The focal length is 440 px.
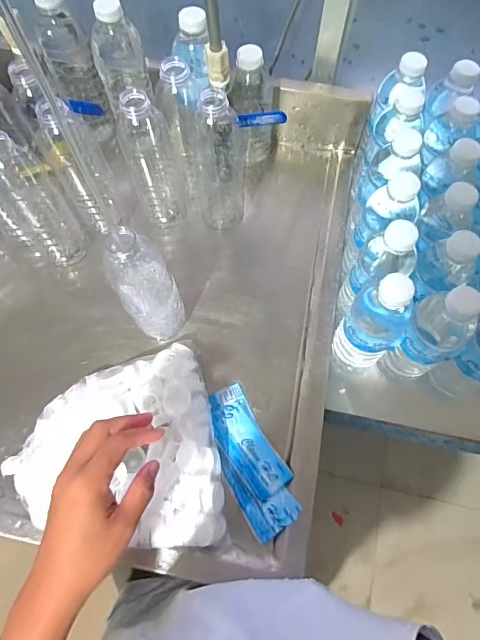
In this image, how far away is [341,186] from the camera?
634 mm

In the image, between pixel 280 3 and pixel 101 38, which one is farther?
pixel 280 3

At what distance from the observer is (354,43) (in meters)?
0.56

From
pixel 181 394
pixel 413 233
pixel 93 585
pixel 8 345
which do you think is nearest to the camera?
pixel 93 585

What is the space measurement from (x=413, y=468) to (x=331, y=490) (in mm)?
259

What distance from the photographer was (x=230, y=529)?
1.584 ft

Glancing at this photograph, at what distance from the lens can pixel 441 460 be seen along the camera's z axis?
132.4 centimetres

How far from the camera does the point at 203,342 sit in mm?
561

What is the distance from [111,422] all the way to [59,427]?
6.13 inches

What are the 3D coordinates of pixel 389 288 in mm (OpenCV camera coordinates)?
(141, -30, 411)

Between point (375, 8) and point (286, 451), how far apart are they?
542 mm

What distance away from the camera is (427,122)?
560 mm

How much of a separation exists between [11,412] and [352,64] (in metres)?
0.66

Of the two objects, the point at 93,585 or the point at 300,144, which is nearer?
the point at 93,585

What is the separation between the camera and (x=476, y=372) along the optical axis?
1.514 feet

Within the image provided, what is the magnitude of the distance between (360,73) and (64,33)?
39.2 cm

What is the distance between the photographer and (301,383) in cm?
54.1

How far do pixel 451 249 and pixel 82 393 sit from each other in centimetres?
43.0

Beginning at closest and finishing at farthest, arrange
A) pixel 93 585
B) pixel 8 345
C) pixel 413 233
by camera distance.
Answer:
pixel 93 585
pixel 413 233
pixel 8 345

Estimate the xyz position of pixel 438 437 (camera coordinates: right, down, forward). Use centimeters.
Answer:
(26.9, 15.9, 59.7)

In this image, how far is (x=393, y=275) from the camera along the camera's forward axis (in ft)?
1.34

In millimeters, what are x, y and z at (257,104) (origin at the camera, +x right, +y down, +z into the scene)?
(23, -281, 561)
